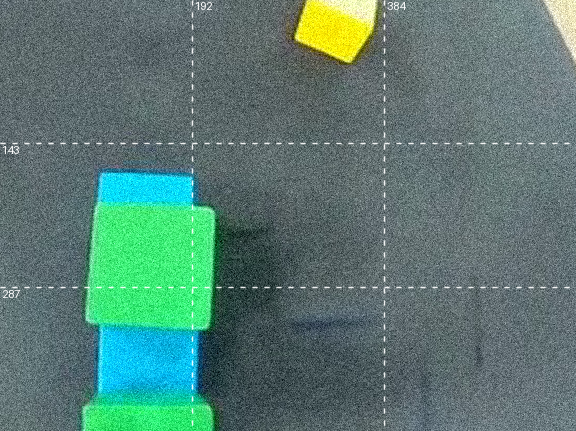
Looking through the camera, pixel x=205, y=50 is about nineteen centimetres away.
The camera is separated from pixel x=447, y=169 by twenty-one centimetres.
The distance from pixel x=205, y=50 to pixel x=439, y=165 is twelve centimetres.
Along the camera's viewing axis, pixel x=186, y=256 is ten centimetres out.
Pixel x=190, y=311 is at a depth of ten centimetres.
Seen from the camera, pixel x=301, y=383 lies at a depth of sixteen centimetres.
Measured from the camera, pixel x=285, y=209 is eighteen centimetres away.
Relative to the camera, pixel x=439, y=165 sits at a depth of twenty-one centimetres.
